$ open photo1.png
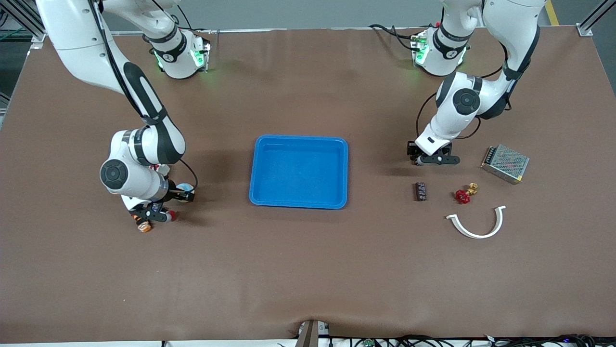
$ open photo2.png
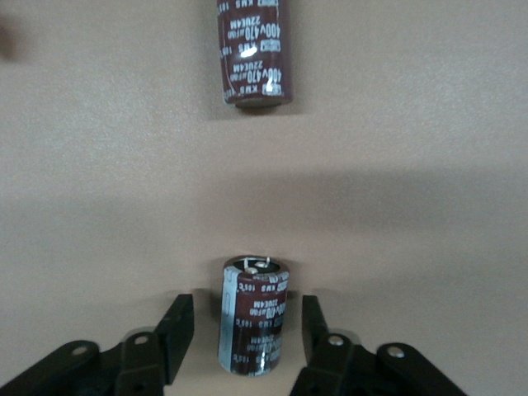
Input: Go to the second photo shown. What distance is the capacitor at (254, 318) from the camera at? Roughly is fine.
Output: 14 cm
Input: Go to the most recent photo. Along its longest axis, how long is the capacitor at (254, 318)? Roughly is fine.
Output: 5 cm
